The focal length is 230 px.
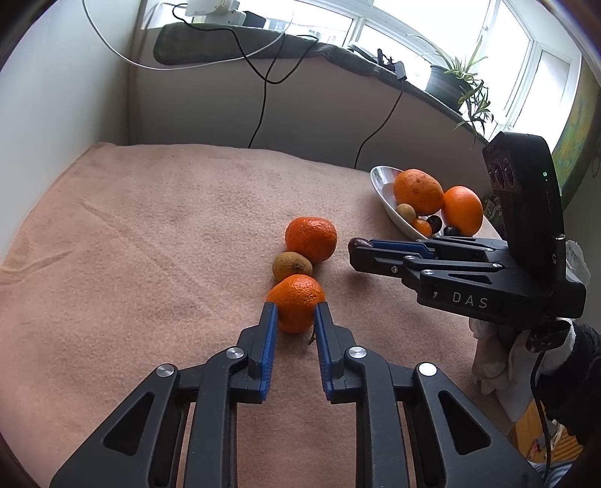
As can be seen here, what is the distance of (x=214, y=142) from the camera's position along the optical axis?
39.6 cm

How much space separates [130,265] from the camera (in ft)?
0.440

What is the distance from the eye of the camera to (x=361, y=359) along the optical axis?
76 mm

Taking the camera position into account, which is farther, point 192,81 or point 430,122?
point 430,122

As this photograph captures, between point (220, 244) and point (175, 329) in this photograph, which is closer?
point (175, 329)

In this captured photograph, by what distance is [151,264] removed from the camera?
14.1cm

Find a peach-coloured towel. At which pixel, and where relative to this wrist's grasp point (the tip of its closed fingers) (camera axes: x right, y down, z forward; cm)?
(150, 225), offset (-12.0, -5.5, 3.4)

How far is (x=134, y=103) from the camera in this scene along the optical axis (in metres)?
0.292

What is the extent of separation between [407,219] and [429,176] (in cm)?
7.9

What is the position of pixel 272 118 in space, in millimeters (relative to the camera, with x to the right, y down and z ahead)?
(-44, -249, 384)

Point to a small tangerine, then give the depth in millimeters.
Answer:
[297,302], 123 millimeters

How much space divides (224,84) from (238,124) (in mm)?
86

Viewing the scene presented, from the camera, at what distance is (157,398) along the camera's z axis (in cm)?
5.0

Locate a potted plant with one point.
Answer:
[456,79]

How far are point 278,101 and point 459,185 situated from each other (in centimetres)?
65.4

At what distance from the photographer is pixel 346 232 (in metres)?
0.225

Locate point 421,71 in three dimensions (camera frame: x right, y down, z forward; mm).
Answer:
(597, -849, 727)

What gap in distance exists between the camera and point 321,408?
0.356ft

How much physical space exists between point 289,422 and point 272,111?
1.470ft

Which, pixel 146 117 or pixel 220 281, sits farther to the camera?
pixel 146 117
